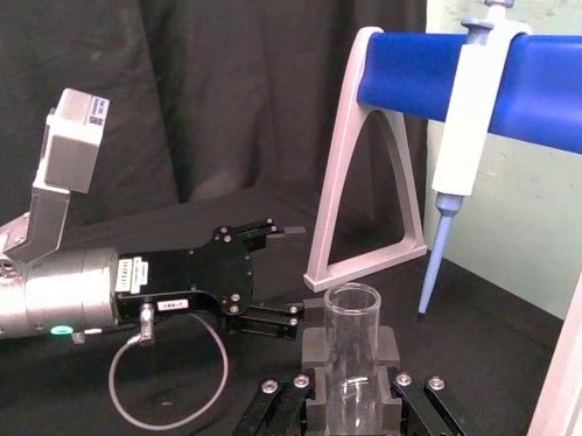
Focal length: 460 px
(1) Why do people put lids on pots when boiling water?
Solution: A lid traps heat and steam, so the water boils faster and uses less energy.
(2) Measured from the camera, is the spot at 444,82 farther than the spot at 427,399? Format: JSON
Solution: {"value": true}
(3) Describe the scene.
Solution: A clear glass tube stands upright in the foreground between dark gripper fingers, on a black-covered surface. To the left is a silver and black robot arm with its own gripper, and to the right a white and blue pipette hangs from a stand with a blue bar. Dark curtains and a pale wall form the background.
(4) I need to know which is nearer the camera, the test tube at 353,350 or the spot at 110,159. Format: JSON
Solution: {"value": "test tube at 353,350"}
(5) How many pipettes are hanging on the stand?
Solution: Just one
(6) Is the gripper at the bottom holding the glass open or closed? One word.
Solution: Closed
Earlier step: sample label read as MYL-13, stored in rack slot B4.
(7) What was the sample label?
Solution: The sample label was MYL-13.
